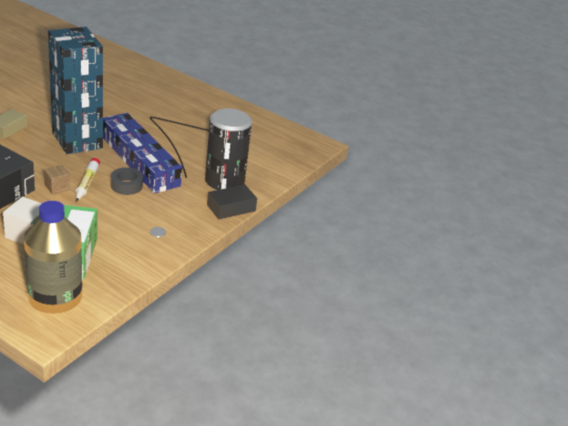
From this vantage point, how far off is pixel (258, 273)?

Roughly 2.49 meters.

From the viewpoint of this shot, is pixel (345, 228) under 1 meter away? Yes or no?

No.

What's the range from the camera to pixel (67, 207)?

Roughly 1.15 meters.

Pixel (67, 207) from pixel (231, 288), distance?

Roughly 1.30 meters.

